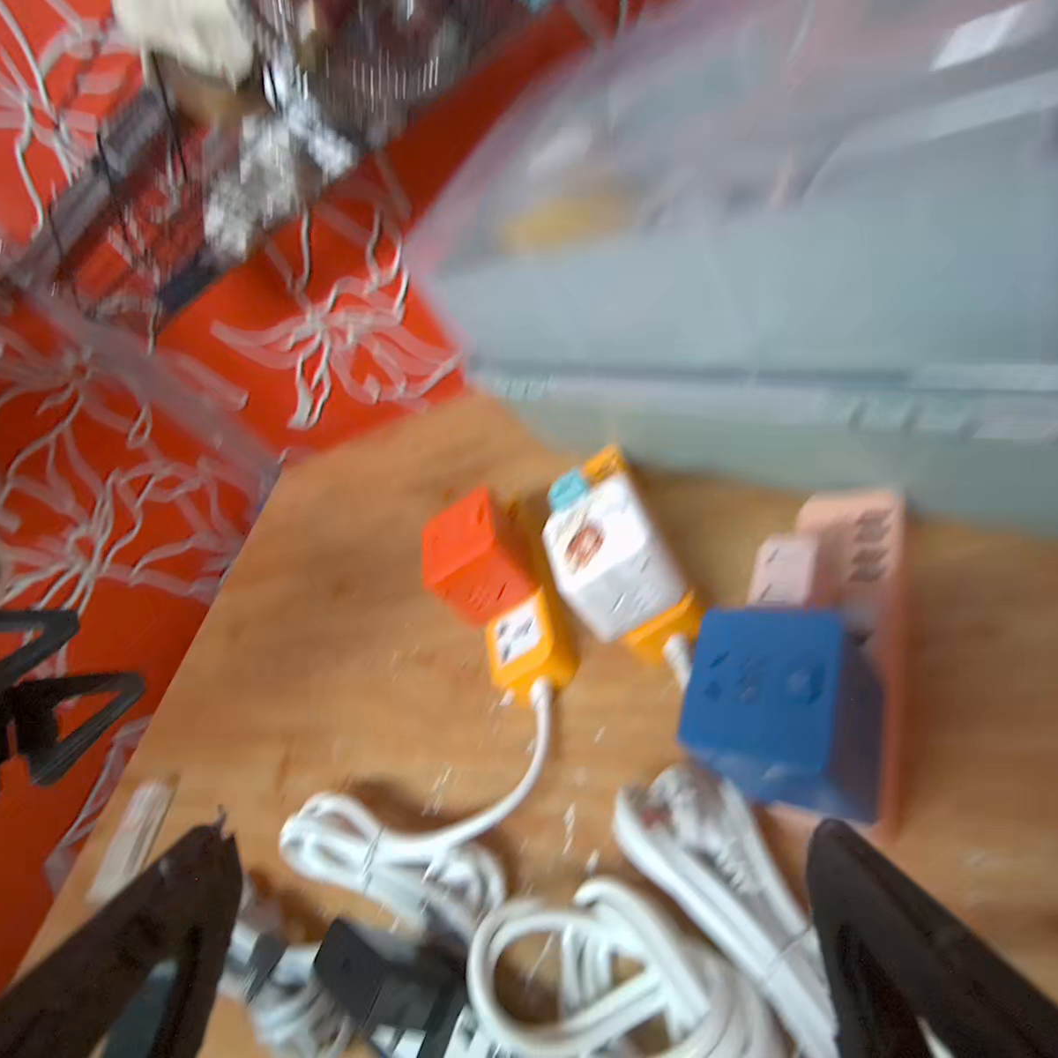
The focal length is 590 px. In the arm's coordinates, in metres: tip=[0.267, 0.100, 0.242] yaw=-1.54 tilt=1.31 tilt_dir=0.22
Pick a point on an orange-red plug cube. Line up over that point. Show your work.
Orange-red plug cube: pixel (477, 570)
Going straight down, the gripper lands at: (853, 1035)
Gap right in the image ~ -0.142 m
Gap up in the image ~ 0.232 m
Image right, in the arm's axes = (cos(yaw), sin(yaw)) = (cos(-1.54), sin(-1.54)) = (0.031, -1.000)
Image up, in the arm's axes = (-sin(yaw), cos(yaw)) = (1.000, 0.031)
Move = gap right * image right + gap up * image up = -0.142 * (0.031, -1.000) + 0.232 * (1.000, 0.031) = (0.228, 0.149) m
New position = tip + move = (0.267, 0.100) + (0.228, 0.149) = (0.495, 0.249) m
Length of the move = sqrt(0.228**2 + 0.149**2) = 0.272 m
Lined up before moving (within 0.02 m)? 0.272 >= 0.02, so no
